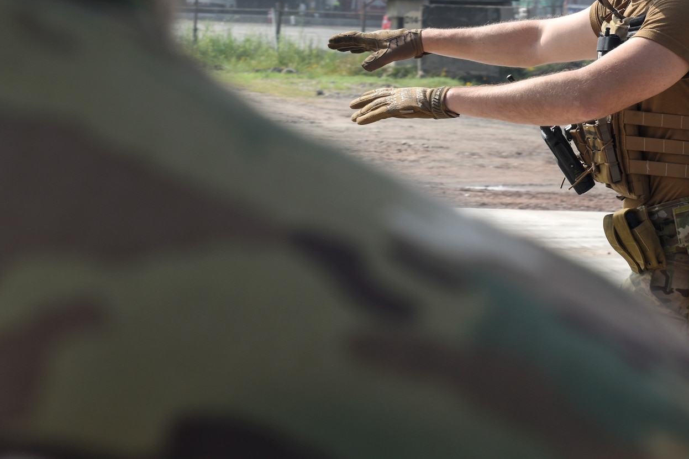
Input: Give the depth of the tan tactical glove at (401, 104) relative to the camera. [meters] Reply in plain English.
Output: The tan tactical glove at (401, 104) sits 2.72m from the camera.
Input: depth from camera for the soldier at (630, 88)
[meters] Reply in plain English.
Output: Looking through the camera, the soldier at (630, 88) is about 2.63m away.
